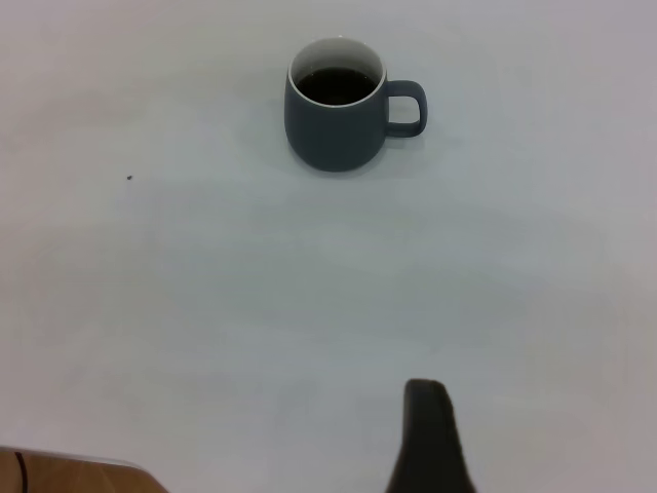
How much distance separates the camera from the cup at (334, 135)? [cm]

That's 51.7 centimeters.

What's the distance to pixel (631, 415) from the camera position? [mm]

463 millimeters or so.

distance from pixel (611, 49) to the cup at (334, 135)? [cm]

The distance is about 33.0 centimeters.

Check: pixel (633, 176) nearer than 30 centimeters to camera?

No.

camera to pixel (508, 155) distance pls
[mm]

576 millimeters.

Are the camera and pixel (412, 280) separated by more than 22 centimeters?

Yes.

